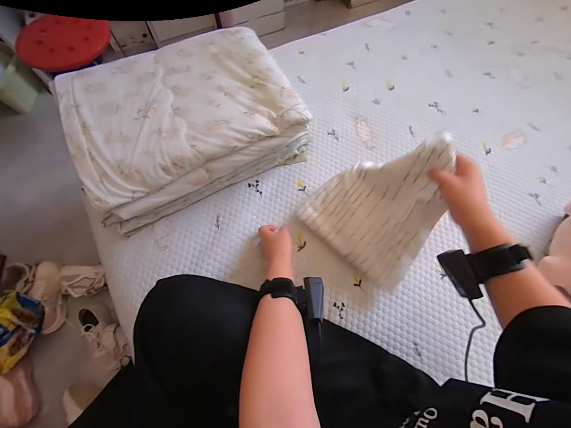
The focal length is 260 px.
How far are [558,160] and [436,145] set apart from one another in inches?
20.03

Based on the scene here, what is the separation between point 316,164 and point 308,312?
1.244ft

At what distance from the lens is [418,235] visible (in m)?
0.466

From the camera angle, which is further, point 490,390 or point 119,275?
point 119,275

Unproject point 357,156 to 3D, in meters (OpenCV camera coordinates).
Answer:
(0.184, -0.148, 0.658)

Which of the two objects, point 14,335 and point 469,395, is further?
point 14,335

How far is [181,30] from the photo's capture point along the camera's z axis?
52.80 inches

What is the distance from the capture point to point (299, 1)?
1.549 m

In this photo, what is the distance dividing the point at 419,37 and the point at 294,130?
63.5cm

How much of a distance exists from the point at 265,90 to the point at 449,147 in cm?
34.1

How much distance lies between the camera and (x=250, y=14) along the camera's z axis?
136.7 cm

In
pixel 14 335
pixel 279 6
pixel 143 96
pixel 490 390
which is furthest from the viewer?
pixel 279 6

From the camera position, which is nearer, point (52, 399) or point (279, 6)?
point (52, 399)

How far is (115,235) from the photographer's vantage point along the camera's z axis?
22.10 inches

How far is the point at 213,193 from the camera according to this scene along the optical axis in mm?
604

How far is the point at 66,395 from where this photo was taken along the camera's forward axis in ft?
2.553

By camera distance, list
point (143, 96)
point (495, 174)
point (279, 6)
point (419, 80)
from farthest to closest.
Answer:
point (279, 6), point (419, 80), point (495, 174), point (143, 96)

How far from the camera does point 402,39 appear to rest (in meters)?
0.807

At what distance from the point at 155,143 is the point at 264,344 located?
39.2 cm

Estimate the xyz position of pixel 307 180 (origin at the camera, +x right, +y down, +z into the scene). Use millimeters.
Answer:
(53, -83, 631)

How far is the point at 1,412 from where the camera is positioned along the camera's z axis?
2.578 feet

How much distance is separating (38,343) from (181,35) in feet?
4.872

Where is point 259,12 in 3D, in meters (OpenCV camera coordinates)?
(-0.137, -1.074, 1.373)
